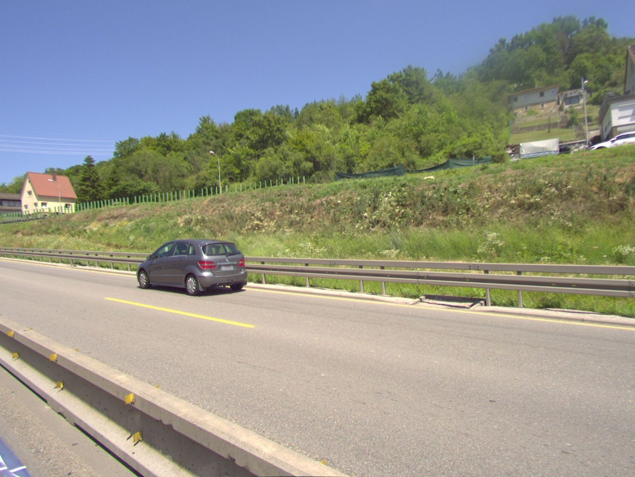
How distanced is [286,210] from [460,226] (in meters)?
14.0

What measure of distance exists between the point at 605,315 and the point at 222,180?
5492 cm

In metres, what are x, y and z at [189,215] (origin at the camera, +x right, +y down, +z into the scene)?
(-12.85, -2.24, 39.00)

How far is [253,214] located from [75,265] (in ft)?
44.0

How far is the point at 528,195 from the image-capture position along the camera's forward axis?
74.7ft

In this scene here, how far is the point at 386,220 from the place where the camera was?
82.5 feet

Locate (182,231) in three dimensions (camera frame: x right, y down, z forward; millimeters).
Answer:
(-12360, -621, 35722)

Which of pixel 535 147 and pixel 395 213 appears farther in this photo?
pixel 535 147

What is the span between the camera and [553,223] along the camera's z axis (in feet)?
68.7

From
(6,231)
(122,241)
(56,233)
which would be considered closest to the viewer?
(122,241)

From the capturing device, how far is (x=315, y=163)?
51.6m

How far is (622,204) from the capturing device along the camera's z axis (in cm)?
2073

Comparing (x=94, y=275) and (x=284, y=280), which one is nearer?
(x=284, y=280)

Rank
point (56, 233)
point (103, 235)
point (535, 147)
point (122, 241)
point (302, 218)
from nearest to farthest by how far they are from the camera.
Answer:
point (302, 218) → point (535, 147) → point (122, 241) → point (103, 235) → point (56, 233)

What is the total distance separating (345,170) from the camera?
2122 inches

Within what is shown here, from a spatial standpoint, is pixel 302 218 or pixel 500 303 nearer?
pixel 500 303

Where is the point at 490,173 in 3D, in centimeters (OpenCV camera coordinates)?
(1161, -426, 2714)

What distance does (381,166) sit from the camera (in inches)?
2016

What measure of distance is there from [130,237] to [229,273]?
32098 millimetres

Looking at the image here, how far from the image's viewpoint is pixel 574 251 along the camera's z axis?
1814 cm

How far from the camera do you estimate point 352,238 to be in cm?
2503

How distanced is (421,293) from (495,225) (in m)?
13.5

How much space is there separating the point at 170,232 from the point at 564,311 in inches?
1316
